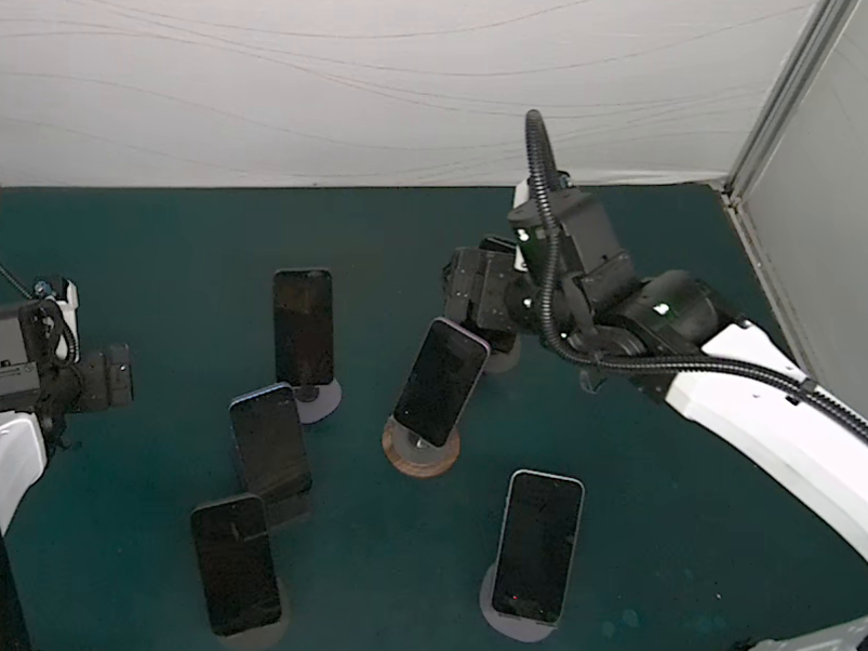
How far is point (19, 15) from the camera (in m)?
1.037
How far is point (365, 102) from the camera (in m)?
1.166
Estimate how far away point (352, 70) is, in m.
1.120
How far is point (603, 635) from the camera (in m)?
0.828
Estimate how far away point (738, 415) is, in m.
0.496
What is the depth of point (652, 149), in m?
1.225
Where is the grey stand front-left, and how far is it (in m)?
(252, 641), 0.807 m
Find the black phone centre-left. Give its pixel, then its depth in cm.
(268, 434), 82.2 cm
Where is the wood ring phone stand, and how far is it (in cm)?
(412, 455), 95.0 cm
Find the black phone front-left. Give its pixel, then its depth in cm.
(231, 541), 75.0 cm
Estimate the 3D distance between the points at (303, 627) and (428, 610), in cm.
13.4
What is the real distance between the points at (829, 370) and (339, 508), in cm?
70.5
